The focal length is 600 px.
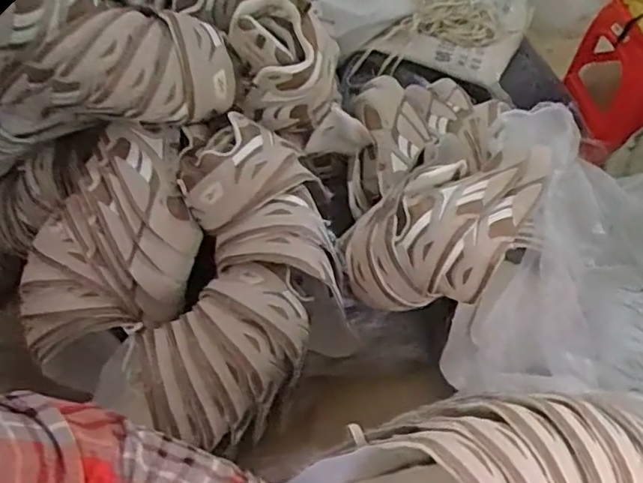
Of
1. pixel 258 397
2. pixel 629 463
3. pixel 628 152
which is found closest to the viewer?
pixel 629 463

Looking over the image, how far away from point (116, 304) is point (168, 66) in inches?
12.60

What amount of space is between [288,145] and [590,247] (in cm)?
48.2

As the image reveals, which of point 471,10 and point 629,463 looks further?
point 471,10

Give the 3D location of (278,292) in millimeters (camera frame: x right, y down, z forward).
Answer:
(-55, 65, 770)

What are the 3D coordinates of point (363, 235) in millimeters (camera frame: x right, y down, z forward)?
(58, -9, 837)

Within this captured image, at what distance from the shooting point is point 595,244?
0.91 m

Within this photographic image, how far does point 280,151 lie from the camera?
2.599 feet

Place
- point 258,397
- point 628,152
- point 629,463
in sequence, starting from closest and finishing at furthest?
point 629,463, point 258,397, point 628,152

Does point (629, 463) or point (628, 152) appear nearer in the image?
point (629, 463)

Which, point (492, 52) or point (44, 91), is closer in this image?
point (44, 91)

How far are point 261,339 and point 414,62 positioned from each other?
0.74 metres

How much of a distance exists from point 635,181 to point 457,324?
0.36 metres

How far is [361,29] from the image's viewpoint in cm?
125.8

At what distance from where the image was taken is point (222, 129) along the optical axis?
0.79m

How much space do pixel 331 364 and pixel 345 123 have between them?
36.5 centimetres

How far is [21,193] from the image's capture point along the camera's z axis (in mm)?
936

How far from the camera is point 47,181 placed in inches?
36.70

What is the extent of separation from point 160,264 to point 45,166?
0.29 metres

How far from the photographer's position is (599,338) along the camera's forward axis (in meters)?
0.82

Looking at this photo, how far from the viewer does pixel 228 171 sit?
74.6cm

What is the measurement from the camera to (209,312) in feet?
2.53

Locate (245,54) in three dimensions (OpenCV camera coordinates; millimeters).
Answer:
(-102, -251, 803)
